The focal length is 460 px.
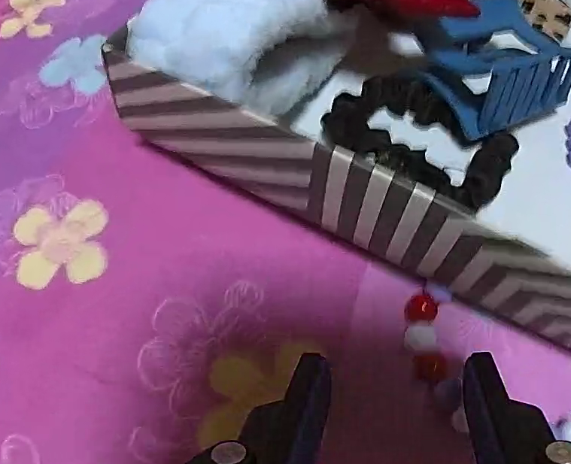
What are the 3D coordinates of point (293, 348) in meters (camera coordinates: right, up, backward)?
(0.002, -0.034, -0.133)

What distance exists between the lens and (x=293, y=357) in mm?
132

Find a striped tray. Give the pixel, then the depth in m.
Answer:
(399, 224), 0.114 m

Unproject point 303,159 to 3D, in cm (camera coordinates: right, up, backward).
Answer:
(0.4, 1.8, -11.3)

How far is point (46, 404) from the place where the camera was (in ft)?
0.407

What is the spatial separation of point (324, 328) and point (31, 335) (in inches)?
3.85

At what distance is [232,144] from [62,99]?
10.9cm

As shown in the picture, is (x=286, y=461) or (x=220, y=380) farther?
(x=220, y=380)

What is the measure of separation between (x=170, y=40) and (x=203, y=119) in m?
0.025

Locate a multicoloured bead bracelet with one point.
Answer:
[429, 344]

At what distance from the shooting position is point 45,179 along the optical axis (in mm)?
163

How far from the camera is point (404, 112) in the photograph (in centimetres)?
16.2

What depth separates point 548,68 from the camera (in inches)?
5.55

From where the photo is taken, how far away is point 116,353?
0.132 metres

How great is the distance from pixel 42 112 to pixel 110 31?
0.055m

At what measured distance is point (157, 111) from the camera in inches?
5.31

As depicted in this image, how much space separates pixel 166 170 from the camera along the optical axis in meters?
0.164

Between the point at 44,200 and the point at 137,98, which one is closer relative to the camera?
the point at 137,98

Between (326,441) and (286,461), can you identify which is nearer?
(286,461)
